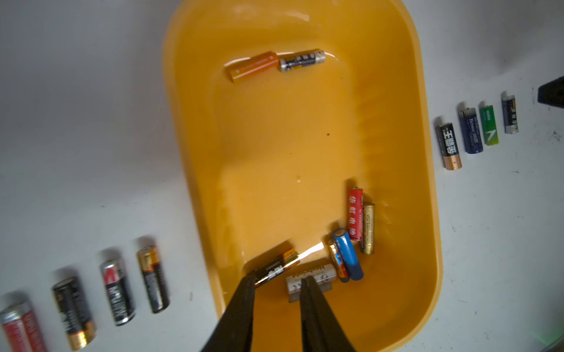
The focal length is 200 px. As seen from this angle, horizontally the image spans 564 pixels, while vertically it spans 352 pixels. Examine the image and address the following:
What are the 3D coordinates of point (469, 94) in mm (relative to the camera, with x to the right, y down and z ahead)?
(221, -86, 229)

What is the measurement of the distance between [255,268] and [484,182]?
0.950ft

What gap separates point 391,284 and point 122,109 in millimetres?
266

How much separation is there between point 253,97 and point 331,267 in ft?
0.544

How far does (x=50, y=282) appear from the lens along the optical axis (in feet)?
0.505

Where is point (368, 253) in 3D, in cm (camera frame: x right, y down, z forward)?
(8.9, 7.6, 19.8)

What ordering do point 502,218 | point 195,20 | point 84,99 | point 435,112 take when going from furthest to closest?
point 502,218 → point 435,112 → point 84,99 → point 195,20

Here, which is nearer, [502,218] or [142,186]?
[142,186]

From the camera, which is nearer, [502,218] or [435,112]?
[435,112]

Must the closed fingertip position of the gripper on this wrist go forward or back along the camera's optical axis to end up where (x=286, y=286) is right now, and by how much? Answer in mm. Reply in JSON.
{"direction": "forward", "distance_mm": 91}

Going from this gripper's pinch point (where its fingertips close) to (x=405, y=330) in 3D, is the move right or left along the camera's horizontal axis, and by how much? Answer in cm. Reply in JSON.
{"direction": "right", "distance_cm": 9.6}

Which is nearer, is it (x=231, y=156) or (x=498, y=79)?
(x=231, y=156)

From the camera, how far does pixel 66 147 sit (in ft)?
0.491

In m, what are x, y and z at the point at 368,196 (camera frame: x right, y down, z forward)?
(0.090, 0.023, 0.200)

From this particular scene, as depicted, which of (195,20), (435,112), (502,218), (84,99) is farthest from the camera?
(502,218)

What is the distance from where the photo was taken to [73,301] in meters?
0.148

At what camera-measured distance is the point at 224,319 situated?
6.8 centimetres

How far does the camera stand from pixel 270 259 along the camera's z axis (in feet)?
0.611

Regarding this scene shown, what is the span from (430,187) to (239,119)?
15.8cm

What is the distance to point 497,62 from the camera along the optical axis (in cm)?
23.5

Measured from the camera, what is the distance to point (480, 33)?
0.226 m

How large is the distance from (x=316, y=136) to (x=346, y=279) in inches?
5.30

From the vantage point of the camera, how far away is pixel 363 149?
7.72 inches

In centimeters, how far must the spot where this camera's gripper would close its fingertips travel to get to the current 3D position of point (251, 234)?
9.0

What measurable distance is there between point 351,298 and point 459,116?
0.740 ft

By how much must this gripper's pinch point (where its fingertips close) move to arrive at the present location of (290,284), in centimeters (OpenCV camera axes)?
(1.0, 4.5, 8.5)

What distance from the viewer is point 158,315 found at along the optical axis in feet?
0.564
